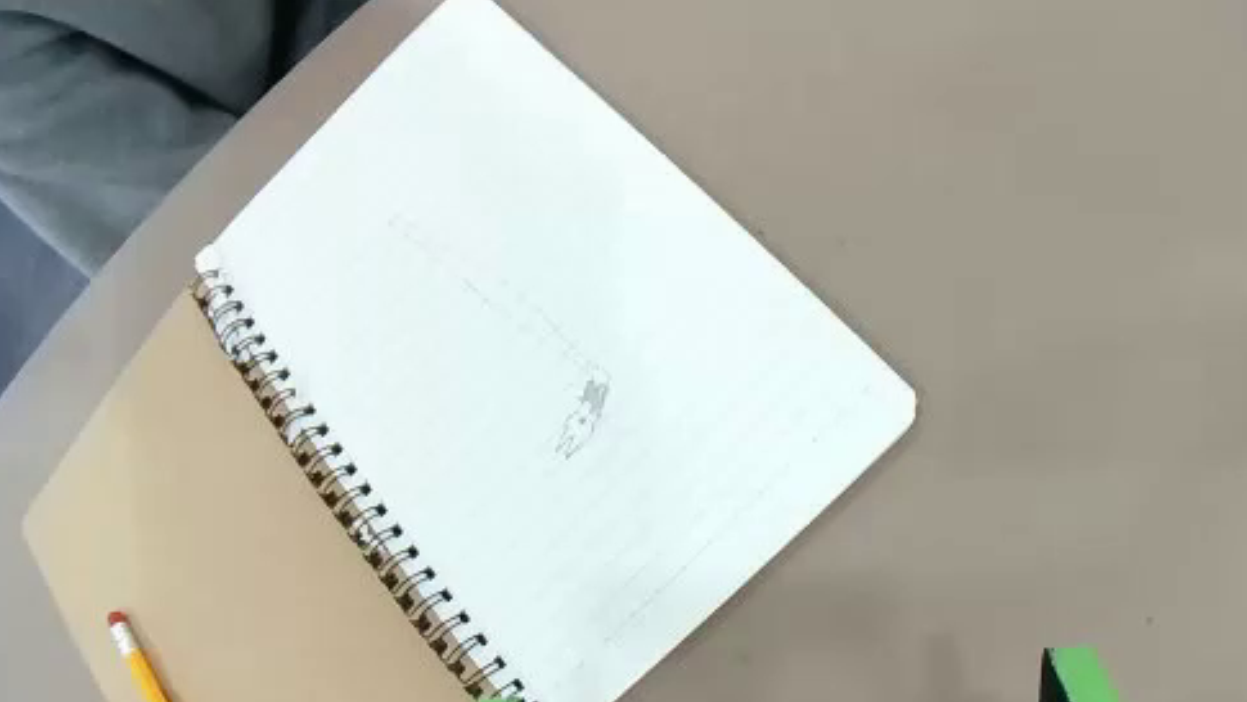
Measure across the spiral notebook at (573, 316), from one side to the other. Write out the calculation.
Physical span ≈ 15.1 cm
Edge pixels: (347, 543), (700, 190)
Span in the image = √((700 - 347)² + (543 - 190)²) = 499 px
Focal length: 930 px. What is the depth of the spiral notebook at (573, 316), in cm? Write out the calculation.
Depth = focal length · physical span / span in the image = 930 · 15.1 / 499 = 28.1 cm
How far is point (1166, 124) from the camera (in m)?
0.239
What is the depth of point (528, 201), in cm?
27.4
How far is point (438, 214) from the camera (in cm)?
28.0
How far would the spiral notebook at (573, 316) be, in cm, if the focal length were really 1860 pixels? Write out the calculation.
Depth = focal length · physical span / span in the image = 1860 · 15.1 / 499 = 56.3 cm
